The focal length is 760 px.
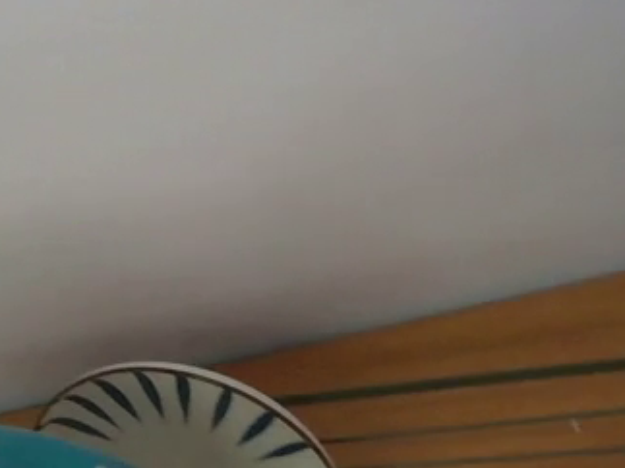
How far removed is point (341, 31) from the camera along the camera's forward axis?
1.621ft

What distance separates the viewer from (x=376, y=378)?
61.2 cm

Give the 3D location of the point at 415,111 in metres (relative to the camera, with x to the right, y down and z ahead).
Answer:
(0.068, -0.083, 0.533)

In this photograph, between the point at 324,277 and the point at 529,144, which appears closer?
the point at 529,144

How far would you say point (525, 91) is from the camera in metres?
0.53

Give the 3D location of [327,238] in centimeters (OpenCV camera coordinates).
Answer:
(1.1, 0.4, 59.7)

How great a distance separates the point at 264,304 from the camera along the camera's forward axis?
0.64m

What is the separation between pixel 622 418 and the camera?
0.52 m

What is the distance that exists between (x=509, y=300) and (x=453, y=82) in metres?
0.20

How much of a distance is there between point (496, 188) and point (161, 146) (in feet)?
0.80

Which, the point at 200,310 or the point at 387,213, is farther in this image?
the point at 200,310

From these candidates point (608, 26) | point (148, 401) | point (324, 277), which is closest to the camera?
point (148, 401)

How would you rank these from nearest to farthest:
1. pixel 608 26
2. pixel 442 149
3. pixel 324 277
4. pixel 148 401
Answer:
pixel 148 401
pixel 608 26
pixel 442 149
pixel 324 277

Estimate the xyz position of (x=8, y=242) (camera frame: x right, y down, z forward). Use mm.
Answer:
(-245, 7, 587)

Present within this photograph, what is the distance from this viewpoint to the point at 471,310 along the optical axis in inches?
25.06

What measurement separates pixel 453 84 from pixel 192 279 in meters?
0.25

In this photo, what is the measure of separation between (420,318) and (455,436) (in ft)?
0.41

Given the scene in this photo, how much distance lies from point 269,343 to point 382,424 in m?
0.14

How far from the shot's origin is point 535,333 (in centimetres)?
59.9

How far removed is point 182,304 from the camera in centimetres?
63.5

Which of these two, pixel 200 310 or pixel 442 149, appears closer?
pixel 442 149

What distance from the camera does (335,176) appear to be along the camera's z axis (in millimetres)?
562

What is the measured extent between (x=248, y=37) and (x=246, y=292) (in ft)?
0.73
